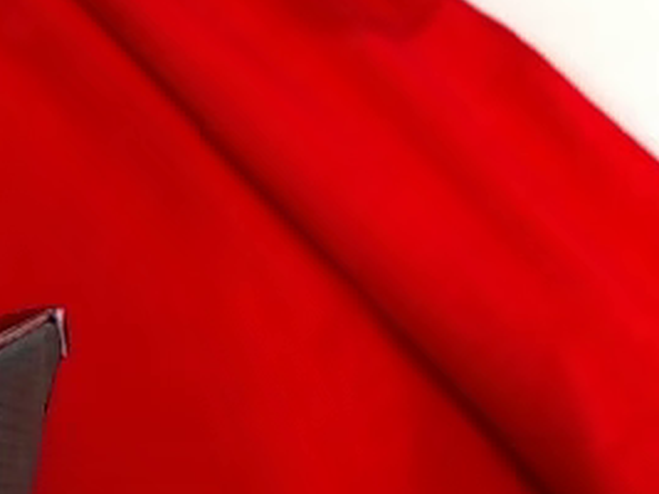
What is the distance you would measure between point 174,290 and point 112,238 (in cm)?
1.8

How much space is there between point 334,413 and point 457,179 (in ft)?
0.169

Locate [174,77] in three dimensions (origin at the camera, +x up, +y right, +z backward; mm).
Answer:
(35, -32, -199)

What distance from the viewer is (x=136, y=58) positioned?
0.208 meters

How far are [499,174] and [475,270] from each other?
0.97 inches

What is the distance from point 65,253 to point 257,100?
0.157ft

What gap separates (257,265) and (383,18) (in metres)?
0.070

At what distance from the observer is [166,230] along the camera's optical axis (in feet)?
0.580

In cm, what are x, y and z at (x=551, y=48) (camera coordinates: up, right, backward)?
(4.2, 4.7, -20.1)

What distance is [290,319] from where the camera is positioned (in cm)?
16.3

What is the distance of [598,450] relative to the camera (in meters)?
0.137

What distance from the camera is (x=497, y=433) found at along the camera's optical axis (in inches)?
5.77

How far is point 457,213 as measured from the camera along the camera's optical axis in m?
0.171

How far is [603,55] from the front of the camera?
0.198m

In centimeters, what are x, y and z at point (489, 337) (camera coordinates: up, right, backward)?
(-1.4, 2.5, -15.2)

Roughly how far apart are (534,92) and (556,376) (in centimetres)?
7.0

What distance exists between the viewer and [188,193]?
182mm

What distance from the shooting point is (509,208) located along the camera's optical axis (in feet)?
0.561
